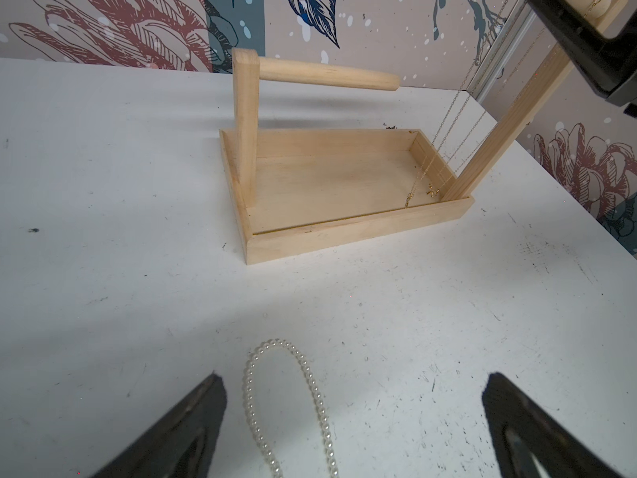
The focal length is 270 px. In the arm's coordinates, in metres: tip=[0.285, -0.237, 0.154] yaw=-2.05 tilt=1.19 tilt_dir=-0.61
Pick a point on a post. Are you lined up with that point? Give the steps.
Post: pixel (245, 57)
Going straight down, the gripper lands at: (296, 432)
Gap right in the image ≈ -0.083 m
Gap up in the image ≈ 0.187 m
Image right, in the arm's axes = (cos(yaw), sin(yaw)) = (cos(-2.05), sin(-2.05)) = (-0.461, -0.887)
Image up, in the arm's axes = (-sin(yaw), cos(yaw)) = (0.887, -0.461)
Move = gap right × image right + gap up × image up = -0.083 × (-0.461, -0.887) + 0.187 × (0.887, -0.461) = (0.204, -0.013) m
New position = tip + move = (0.285, -0.237) + (0.204, -0.013) = (0.489, -0.250) m
Distance to move = √(0.204² + (-0.013)²) = 0.204 m
Lined up (within 0.02 m)? 0.204 ≥ 0.02, so no
